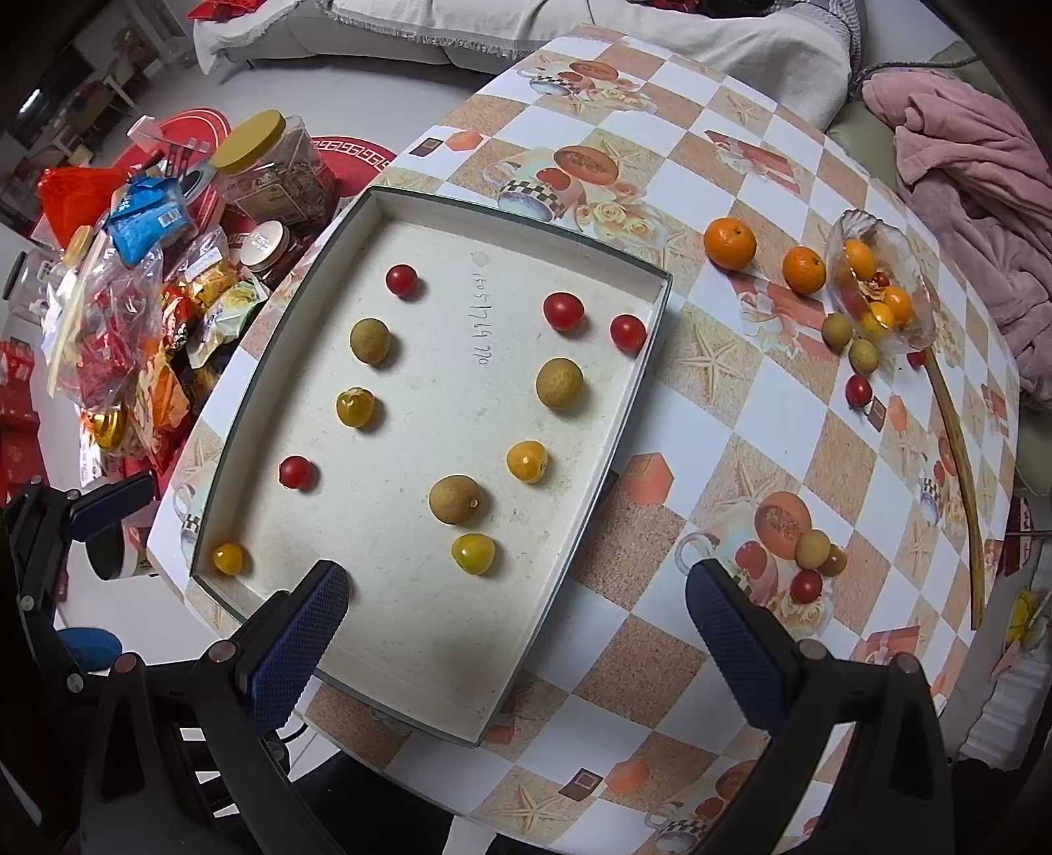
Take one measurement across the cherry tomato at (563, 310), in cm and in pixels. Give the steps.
Physical size ≈ 2.4 cm
Edge pixels: (548, 295), (577, 324)
Size in the image = √((577 − 548)² + (324 − 295)²) = 41 px
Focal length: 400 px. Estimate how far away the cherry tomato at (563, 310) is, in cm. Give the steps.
Depth = focal length × physical size / size in the image = 400 × 2.4 / 41 = 23.4 cm
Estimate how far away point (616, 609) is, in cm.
21.7
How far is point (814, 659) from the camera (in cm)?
6.0
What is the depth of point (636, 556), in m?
0.221
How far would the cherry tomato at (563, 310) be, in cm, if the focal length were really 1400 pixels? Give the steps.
Depth = focal length × physical size / size in the image = 1400 × 2.4 / 41 = 82.0 cm
